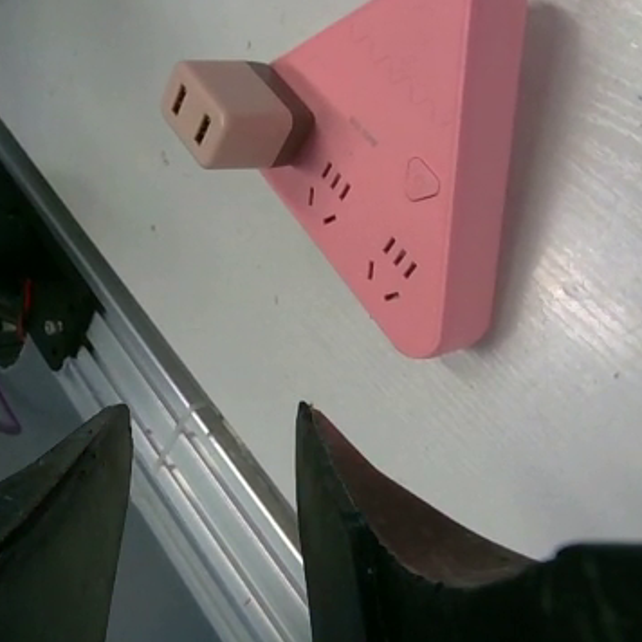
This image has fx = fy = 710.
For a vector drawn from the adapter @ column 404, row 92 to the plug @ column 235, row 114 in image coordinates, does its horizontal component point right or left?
Left
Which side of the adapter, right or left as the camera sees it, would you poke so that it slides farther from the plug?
Left
